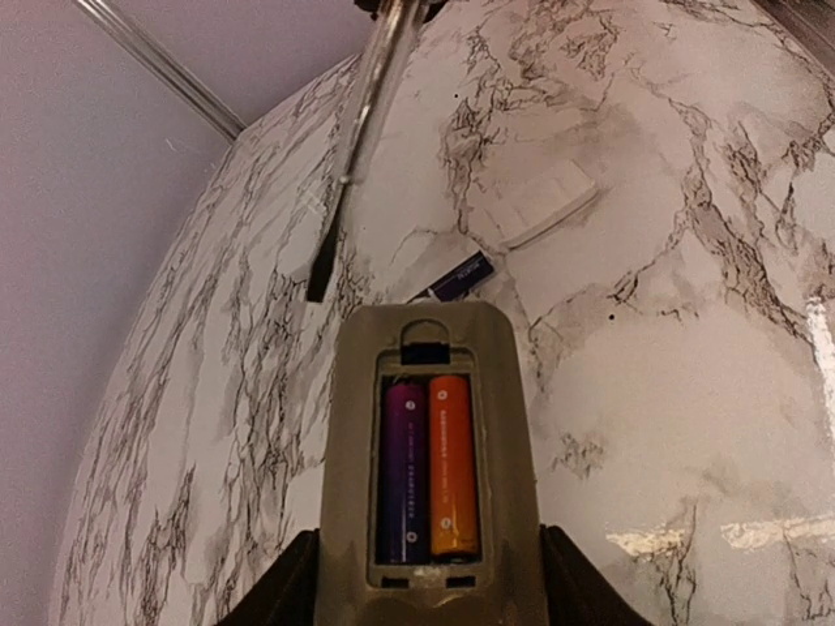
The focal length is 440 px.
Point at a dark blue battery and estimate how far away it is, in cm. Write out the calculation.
Pixel: (405, 429)
Edges: (379, 474), (427, 474)
Apparent size = 427 - 379 = 48 px
Actual size ≈ 1.0 cm
Depth = focal length · actual size / apparent size = 440 · 1.0 / 48 = 9.2 cm
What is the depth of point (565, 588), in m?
0.07
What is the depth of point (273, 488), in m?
0.20
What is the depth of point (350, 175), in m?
0.07
